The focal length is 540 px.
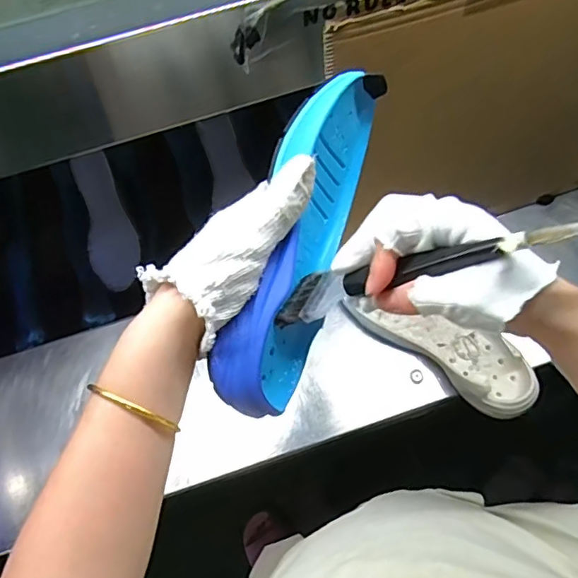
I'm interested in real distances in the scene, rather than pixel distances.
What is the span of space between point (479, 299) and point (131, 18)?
0.292m

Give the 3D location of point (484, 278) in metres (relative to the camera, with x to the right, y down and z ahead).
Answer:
(0.104, -0.006, 0.289)

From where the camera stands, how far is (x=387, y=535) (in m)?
0.294

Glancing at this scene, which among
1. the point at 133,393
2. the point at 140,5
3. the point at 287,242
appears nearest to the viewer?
the point at 133,393

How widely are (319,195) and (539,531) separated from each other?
0.826ft

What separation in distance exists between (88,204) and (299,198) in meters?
0.569

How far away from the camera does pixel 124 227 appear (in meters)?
0.804

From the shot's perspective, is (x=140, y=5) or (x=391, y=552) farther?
(x=140, y=5)

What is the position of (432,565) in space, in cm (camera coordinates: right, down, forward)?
(6.8, 13.0, 25.5)

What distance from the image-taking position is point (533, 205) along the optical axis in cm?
77.8

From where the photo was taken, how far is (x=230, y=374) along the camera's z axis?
0.326m

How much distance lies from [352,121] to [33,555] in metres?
0.333

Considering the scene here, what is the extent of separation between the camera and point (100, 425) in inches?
11.89

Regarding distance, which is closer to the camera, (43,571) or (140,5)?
(43,571)

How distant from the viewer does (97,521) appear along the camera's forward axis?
293 millimetres

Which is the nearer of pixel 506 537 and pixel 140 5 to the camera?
pixel 506 537

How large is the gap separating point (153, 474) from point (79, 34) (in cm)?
28.6

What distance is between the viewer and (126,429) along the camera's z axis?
11.90 inches

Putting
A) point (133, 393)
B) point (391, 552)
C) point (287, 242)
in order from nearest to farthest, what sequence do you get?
point (391, 552) → point (133, 393) → point (287, 242)

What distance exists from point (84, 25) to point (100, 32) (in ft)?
0.038

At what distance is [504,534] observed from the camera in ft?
0.982

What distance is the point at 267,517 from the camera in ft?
4.129

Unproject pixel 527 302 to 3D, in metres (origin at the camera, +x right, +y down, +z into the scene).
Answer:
(0.125, 0.007, 0.283)
